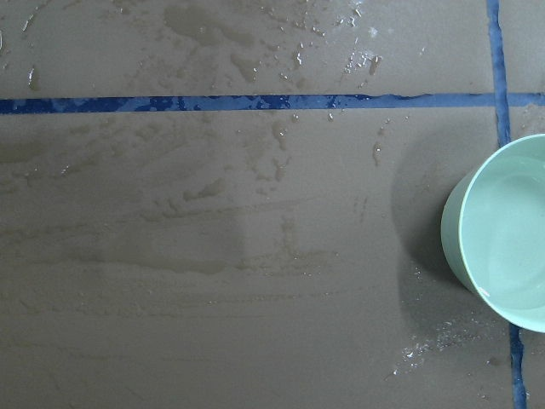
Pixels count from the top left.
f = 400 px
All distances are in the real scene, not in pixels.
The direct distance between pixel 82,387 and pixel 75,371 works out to 1.1 cm.
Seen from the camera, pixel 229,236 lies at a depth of 26.7 cm.
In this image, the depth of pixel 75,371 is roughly 25.5 cm.
